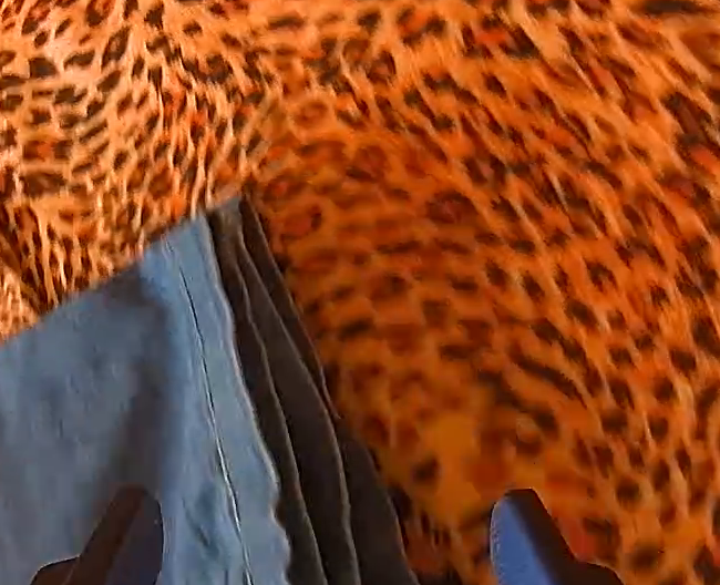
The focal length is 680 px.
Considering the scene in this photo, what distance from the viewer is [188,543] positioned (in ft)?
0.602

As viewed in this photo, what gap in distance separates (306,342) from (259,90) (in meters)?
0.091

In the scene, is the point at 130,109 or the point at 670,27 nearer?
the point at 670,27

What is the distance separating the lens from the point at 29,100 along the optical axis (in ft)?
0.893

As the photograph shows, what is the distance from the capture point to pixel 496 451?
16.9 centimetres

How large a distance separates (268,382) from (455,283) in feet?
0.189

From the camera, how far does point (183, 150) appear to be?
233 mm

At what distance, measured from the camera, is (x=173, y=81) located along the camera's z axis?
0.785ft

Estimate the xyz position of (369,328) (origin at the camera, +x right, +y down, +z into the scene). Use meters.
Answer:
(0.003, 0.010, 0.189)

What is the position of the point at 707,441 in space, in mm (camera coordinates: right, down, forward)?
(86, 35, 149)

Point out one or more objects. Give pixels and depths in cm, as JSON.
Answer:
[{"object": "jeans", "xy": [39, 447], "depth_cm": 21.6}, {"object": "bedspread", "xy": [525, 59], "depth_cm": 18.8}]

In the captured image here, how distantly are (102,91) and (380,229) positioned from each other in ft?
0.466

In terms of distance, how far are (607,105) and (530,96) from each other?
0.022 m

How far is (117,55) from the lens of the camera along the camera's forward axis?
25.5 cm

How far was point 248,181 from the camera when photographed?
0.709ft

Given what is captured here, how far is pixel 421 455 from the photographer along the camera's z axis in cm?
17.6
